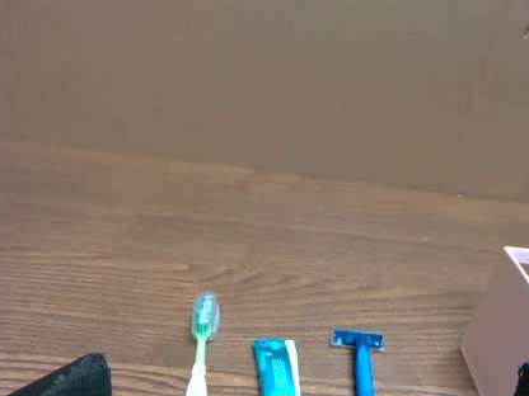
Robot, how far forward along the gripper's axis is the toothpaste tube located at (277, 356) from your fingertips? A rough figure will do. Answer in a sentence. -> The axial distance from the jaws to the toothpaste tube is 16 cm.
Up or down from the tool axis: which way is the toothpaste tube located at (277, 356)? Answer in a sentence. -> In the gripper's own frame, the vertical direction toward the toothpaste tube located at (277, 356) is down.
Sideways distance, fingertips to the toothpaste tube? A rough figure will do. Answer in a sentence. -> The lateral shift required before the jaws line up with the toothpaste tube is 3 cm left.
